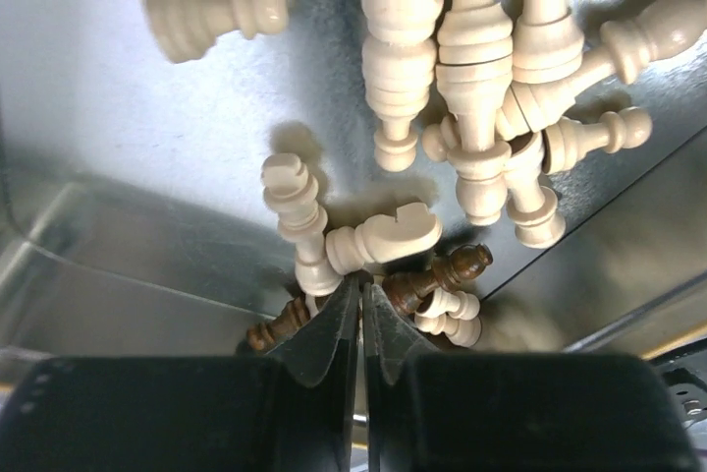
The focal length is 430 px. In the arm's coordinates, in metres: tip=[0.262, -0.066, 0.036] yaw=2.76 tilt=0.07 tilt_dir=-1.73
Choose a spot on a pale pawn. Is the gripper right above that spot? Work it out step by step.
Pale pawn: pixel (622, 132)
Going straight down, the gripper lands at: (357, 265)
Error right in the image ≈ 0.070 m
Error up in the image ≈ 0.061 m
Image right, in the arm's axes = (cos(yaw), sin(yaw)) = (cos(2.76), sin(2.76)) = (-0.928, 0.372)
Image up, in the arm's axes = (-sin(yaw), cos(yaw)) = (-0.372, -0.928)
Move = error right × image right + error up × image up = 0.070 × (-0.928, 0.372) + 0.061 × (-0.372, -0.928) = (-0.088, -0.031) m
Target = tip + move = (0.262, -0.066) + (-0.088, -0.031) = (0.174, -0.097) m
Distance to move = √((-0.088)² + (-0.031)²) = 0.093 m
Lined up (within 0.02 m)? 0.093 ≥ 0.02, so no
